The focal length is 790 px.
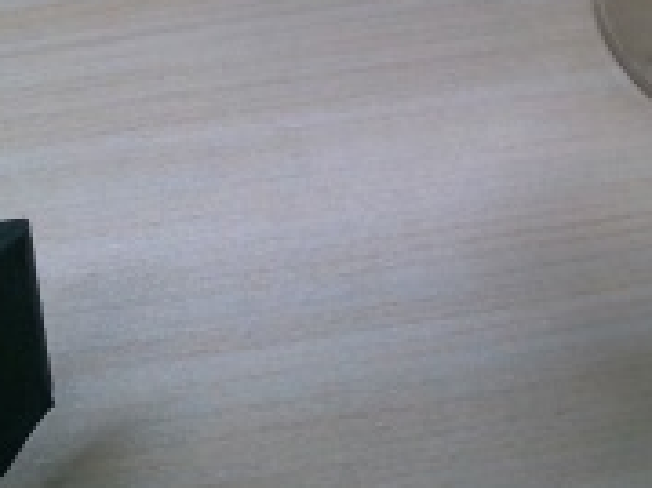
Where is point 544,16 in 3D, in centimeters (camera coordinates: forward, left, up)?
(14.2, -4.0, 4.2)

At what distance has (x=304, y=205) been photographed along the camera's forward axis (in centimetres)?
12.2

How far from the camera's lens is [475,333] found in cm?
11.2

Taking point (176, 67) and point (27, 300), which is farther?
point (176, 67)

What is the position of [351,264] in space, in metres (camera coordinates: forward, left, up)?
(0.117, -0.004, -0.003)

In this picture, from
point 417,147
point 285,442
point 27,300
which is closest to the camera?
point 27,300

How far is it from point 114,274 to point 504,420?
5.9 cm

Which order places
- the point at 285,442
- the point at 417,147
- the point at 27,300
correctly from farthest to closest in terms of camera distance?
the point at 417,147 → the point at 285,442 → the point at 27,300

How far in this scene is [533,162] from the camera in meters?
0.126

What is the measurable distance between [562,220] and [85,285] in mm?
72

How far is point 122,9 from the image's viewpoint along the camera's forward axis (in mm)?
143

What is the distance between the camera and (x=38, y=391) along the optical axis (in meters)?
0.098

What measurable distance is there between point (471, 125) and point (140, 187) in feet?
0.178

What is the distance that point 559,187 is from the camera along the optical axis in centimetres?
12.4

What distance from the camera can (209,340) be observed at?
11.1 centimetres

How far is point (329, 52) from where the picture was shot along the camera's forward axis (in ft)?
0.451

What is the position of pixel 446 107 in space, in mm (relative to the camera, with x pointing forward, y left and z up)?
(131, -20, 23)

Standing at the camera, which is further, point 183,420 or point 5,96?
point 5,96

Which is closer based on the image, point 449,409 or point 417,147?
point 449,409

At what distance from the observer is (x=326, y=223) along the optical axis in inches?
4.74

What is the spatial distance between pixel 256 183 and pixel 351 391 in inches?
1.43

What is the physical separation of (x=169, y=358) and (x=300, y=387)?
18 millimetres

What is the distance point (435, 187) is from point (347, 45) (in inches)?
1.29
